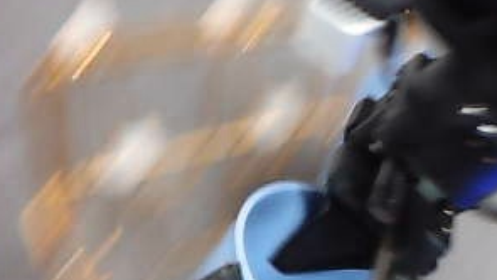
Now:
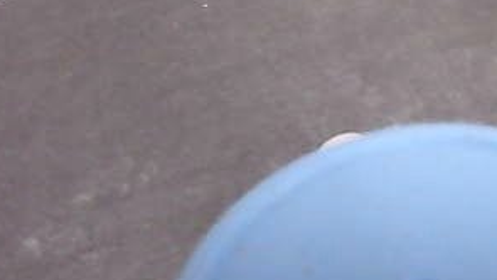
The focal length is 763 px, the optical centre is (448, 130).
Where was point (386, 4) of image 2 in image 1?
out of view
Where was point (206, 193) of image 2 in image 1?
out of view
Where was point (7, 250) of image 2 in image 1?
out of view
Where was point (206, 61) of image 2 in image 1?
out of view
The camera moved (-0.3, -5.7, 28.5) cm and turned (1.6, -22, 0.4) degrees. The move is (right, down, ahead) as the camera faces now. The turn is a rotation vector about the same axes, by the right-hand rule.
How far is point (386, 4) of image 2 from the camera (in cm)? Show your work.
Same point in image 1: out of view, so can't triangulate
Depth by eye ≈ 49.7 cm
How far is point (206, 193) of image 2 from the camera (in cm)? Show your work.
Same point in image 1: out of view, so can't triangulate
Depth by eye ≈ 38.6 cm
